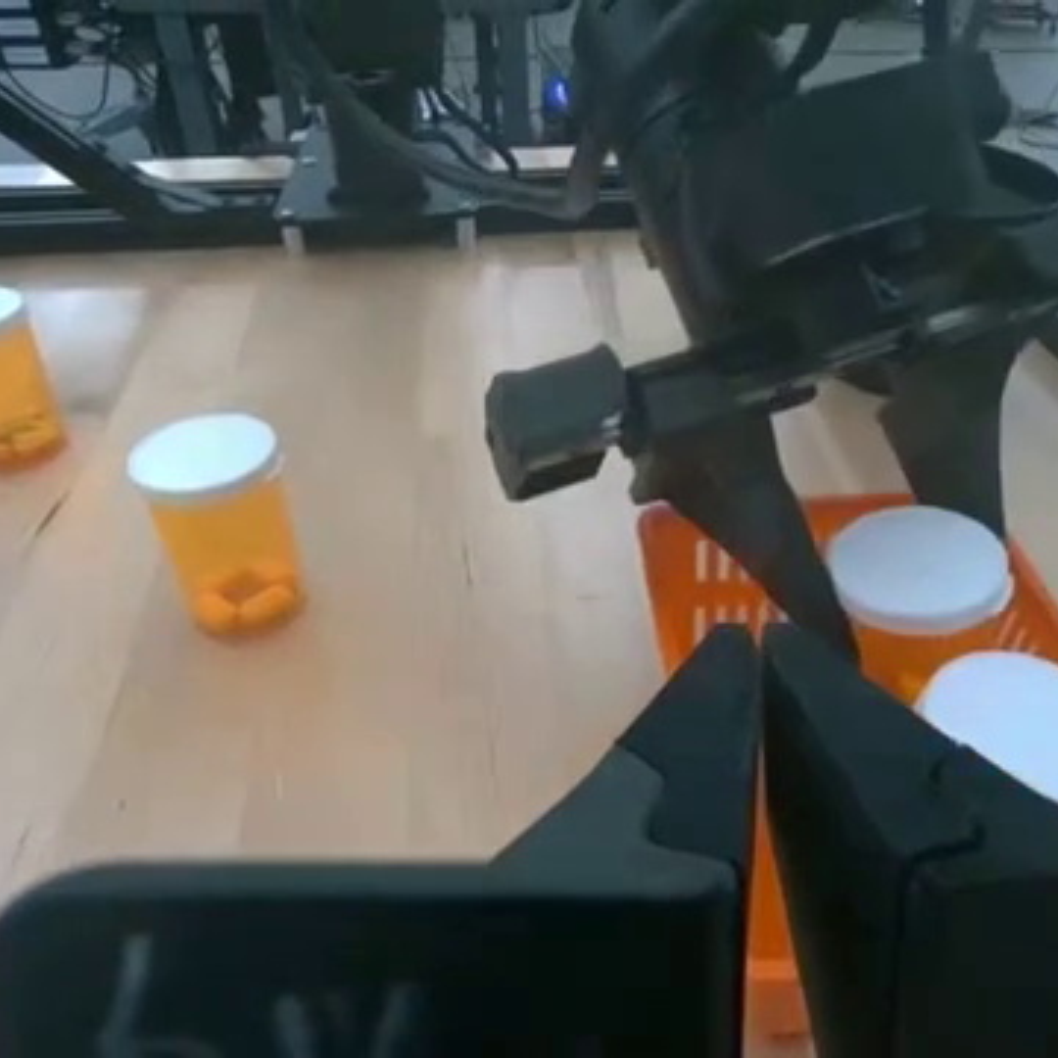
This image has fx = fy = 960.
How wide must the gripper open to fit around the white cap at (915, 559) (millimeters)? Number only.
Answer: 47
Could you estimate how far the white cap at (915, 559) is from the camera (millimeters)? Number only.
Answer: 260
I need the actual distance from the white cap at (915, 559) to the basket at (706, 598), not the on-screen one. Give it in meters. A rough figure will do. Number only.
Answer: 0.07
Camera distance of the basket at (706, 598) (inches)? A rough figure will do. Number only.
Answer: 12
